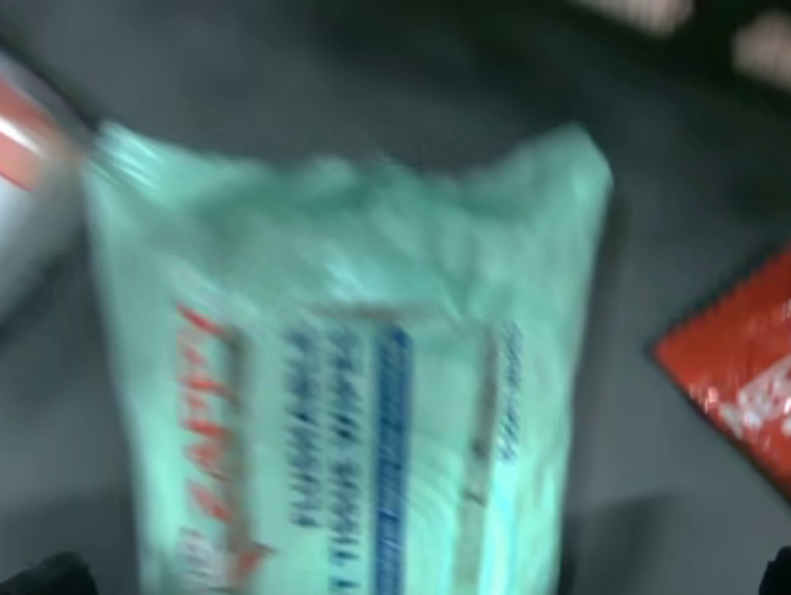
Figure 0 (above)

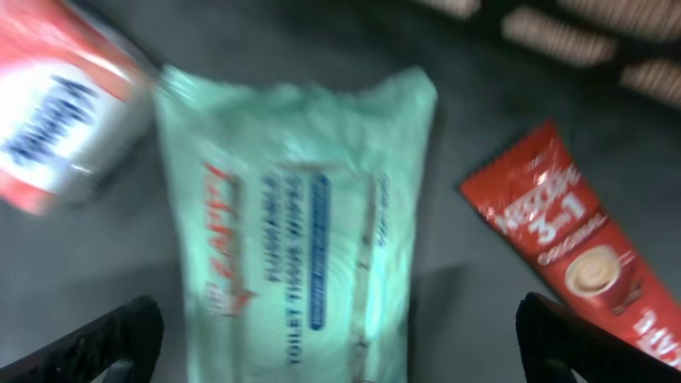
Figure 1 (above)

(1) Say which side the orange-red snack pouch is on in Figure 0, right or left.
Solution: right
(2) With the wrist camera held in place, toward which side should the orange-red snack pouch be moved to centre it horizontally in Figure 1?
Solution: left
